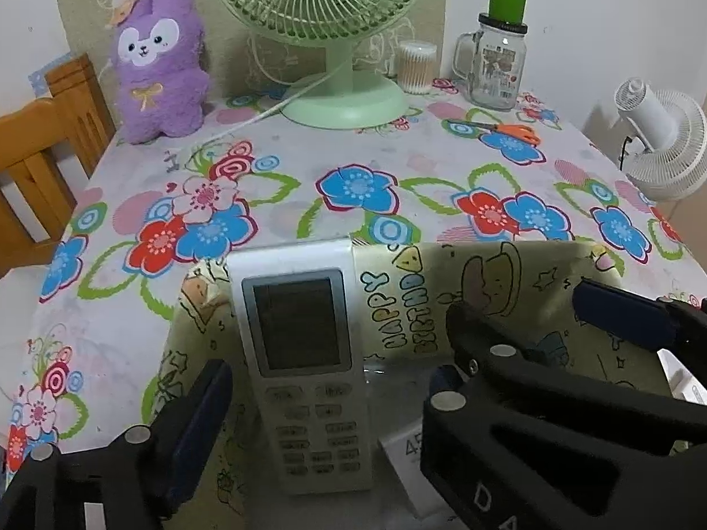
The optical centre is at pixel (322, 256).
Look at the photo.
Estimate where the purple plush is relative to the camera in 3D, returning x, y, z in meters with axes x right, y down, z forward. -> -0.211, -0.291, 0.336
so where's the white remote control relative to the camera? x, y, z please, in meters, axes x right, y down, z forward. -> -0.012, 0.008, 0.121
